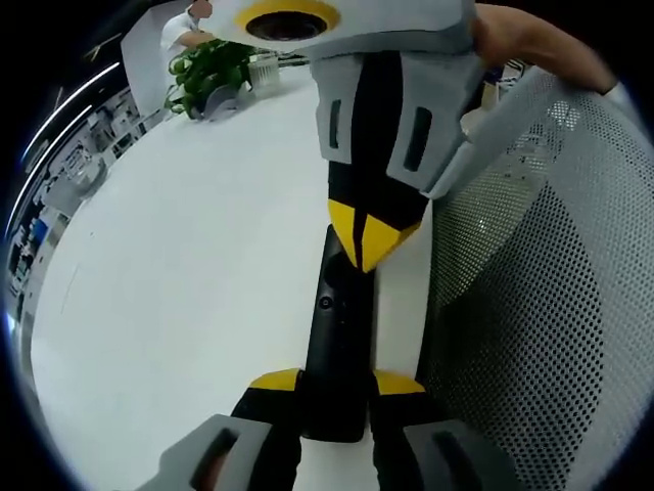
Let me know whether the point at (236,103) is farther from the camera than 70cm. No
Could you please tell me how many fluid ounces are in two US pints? There are 32 US fluid ounces in two US pints.
I need to know which of the point at (238,100) and the point at (447,278) is farther from the camera. Tell me briefly. The point at (238,100) is the farther one.
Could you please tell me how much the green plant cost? Sorry, the photo can't show its price.
Depth difference? the white table @ (184,257) vs. the long black remote @ (332,327). Tell me briefly. Looks like 4.2cm.
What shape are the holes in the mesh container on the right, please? The holes in the mesh look small and round.
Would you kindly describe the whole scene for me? A wide-angle view shows grey and black grippers with yellow tips around a long black object on a white table. A mesh container stands on the right, and a leafy green plant sits towards the back. Someone in white is in the background, and cluttered shelves or work areas appear on the left.
